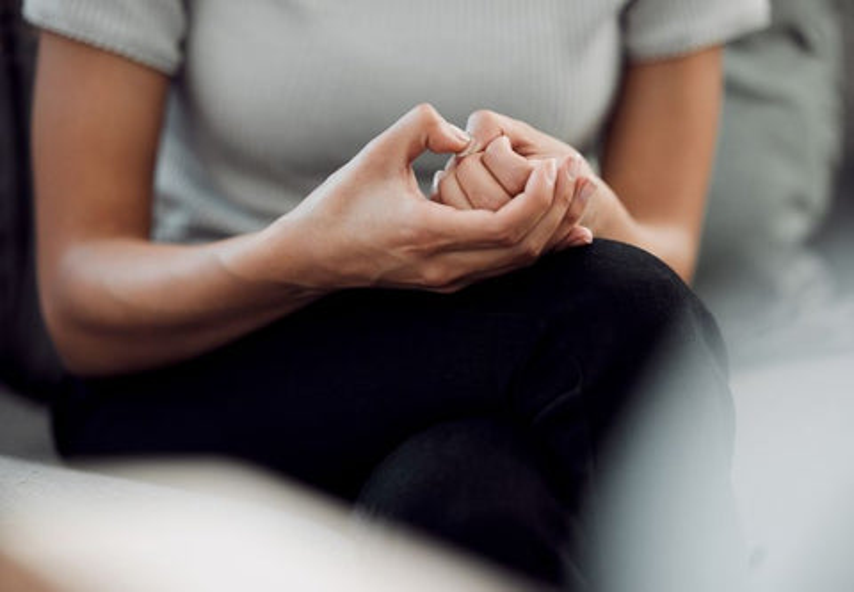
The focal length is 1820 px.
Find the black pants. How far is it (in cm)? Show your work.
Location: (445, 395)
Endpoints: (61, 432), (723, 374)
Size in the image = sqrt((723 - 61)**2 + (432 - 374)**2) = 665 px
Actual size ~ 46.0 cm
Depth = focal length * actual size / size in the image = 1820 * 46.0 / 665 = 125.9 cm
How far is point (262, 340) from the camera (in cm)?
137.9
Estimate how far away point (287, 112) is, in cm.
144.7
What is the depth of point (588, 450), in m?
1.226
